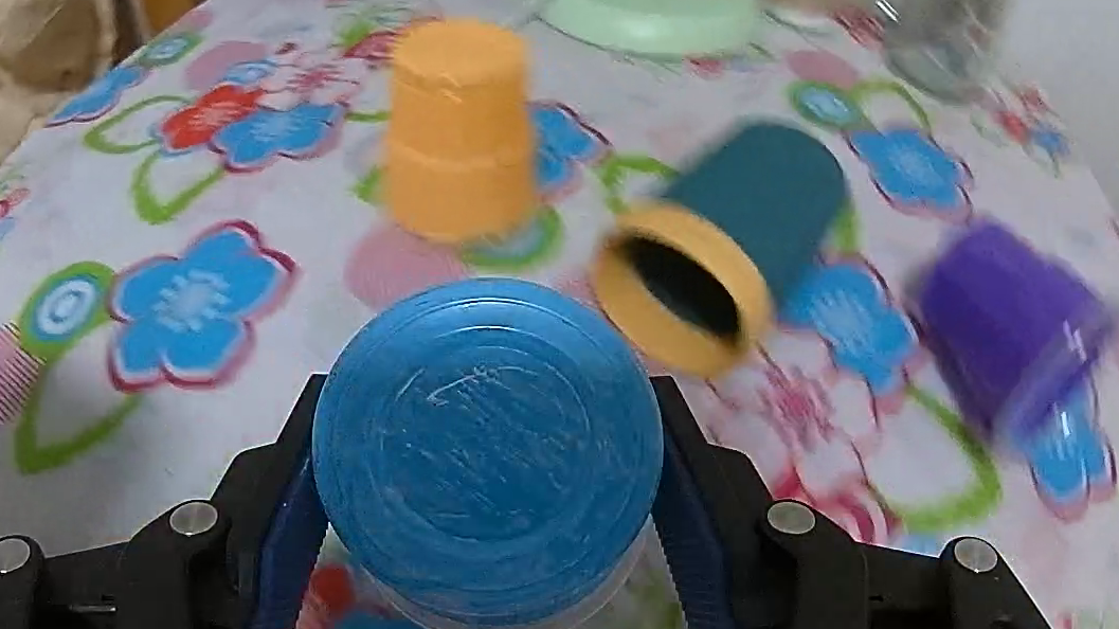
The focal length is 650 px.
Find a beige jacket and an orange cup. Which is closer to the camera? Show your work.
Beige jacket: pixel (10, 24), depth ≈ 52.9 cm
Orange cup: pixel (463, 144), depth ≈ 24.3 cm
Comparison: 24.3 < 52.9
Closer to the camera: orange cup
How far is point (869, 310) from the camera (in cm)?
24.2
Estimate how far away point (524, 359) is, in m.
0.101
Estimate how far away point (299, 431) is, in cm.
9.8
